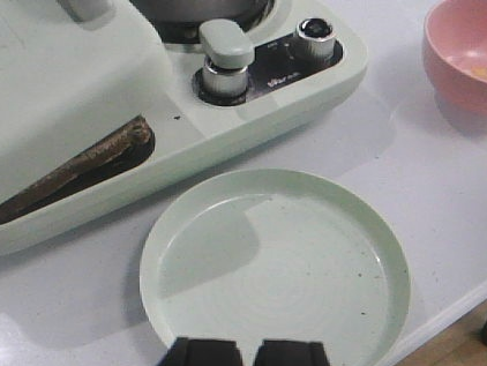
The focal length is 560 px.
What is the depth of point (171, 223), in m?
0.408
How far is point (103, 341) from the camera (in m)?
0.369
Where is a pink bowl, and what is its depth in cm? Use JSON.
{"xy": [469, 34], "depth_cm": 53.7}
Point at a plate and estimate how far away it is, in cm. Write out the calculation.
Pixel: (261, 254)
Endpoints: (144, 247), (409, 294)
Apparent size = sqrt((409 - 144)**2 + (294 - 247)**2) = 269 px
Physical size ~ 18.4 cm
Distance from the camera = focal length * physical size / apparent size = 560 * 18.4 / 269 = 38.3 cm
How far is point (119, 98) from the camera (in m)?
0.332
